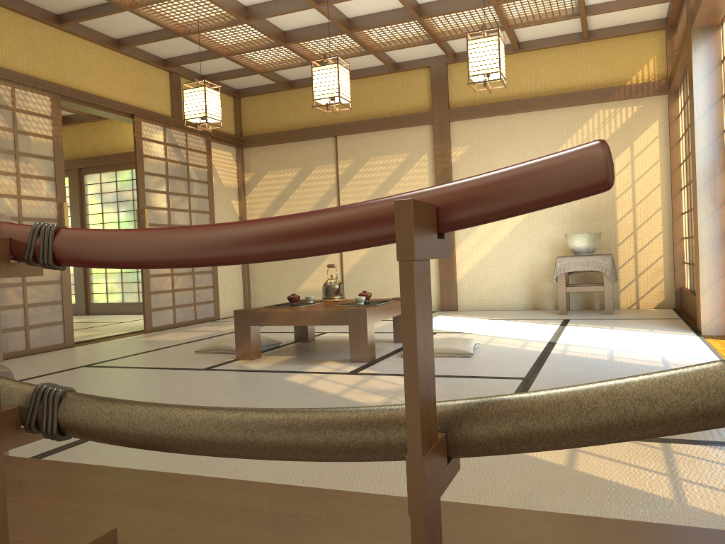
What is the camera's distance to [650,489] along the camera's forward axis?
1.73 metres

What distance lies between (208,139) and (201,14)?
2111 millimetres

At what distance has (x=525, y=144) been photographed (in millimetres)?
7074

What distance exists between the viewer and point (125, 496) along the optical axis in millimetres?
1507

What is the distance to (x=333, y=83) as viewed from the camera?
181 inches

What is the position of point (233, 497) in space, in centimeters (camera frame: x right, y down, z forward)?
(-30, 53, 147)

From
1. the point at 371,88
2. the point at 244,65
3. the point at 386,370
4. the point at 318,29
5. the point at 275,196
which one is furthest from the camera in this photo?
the point at 275,196

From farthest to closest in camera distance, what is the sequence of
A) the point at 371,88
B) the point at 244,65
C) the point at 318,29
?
the point at 371,88
the point at 244,65
the point at 318,29

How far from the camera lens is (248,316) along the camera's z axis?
4.35 m

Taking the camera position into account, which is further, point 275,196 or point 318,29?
point 275,196

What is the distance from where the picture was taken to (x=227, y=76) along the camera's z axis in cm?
754

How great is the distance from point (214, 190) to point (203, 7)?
2.75m

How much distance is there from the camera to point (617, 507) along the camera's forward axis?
1.62 m

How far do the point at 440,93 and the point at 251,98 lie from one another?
2613 mm

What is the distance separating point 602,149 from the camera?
67 centimetres

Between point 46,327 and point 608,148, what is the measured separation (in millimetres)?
5616

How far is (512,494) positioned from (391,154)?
6.28m

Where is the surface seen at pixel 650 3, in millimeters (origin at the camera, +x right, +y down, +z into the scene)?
(2671, -2487, 5827)

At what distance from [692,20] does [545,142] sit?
2.55 meters

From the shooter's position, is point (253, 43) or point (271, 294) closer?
point (253, 43)

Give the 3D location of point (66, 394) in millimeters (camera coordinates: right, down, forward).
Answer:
(-458, 189, 970)

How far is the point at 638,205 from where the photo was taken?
667cm

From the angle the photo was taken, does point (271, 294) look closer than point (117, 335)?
No
